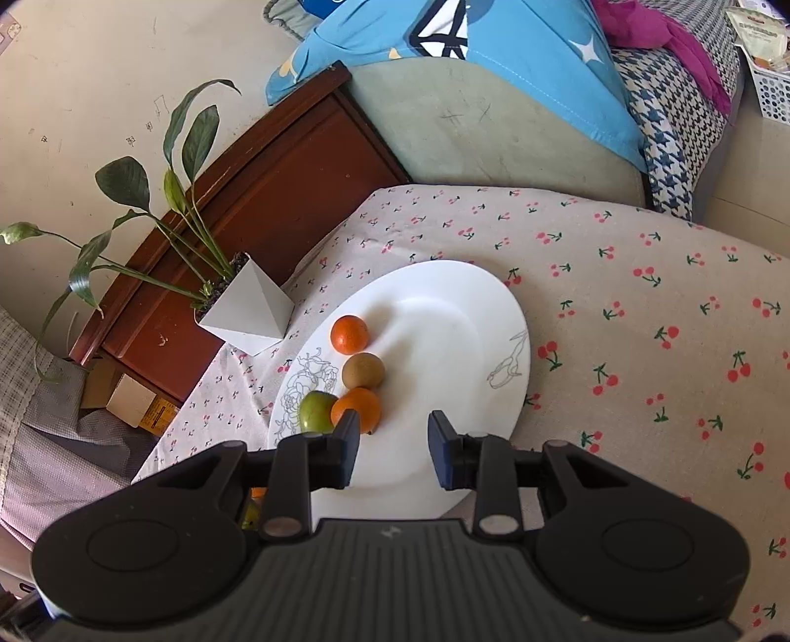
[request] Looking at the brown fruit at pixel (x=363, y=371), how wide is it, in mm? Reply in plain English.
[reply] The brown fruit at pixel (x=363, y=371) is approximately 28 millimeters in width.
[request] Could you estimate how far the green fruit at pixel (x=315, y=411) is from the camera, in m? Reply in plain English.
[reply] From where the picture was taken, the green fruit at pixel (x=315, y=411) is about 0.22 meters away.
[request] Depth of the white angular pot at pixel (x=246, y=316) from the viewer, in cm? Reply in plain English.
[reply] In this image, the depth of the white angular pot at pixel (x=246, y=316) is roughly 36 centimeters.
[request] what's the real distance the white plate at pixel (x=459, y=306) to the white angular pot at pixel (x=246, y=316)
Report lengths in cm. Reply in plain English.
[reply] The real-world distance between the white plate at pixel (x=459, y=306) and the white angular pot at pixel (x=246, y=316) is approximately 23 centimeters.
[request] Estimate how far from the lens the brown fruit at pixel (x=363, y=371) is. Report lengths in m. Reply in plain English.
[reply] The brown fruit at pixel (x=363, y=371) is at a depth of 0.23 meters.
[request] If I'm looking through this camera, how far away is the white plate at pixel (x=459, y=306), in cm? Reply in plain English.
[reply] The distance from the camera to the white plate at pixel (x=459, y=306) is 24 centimeters.
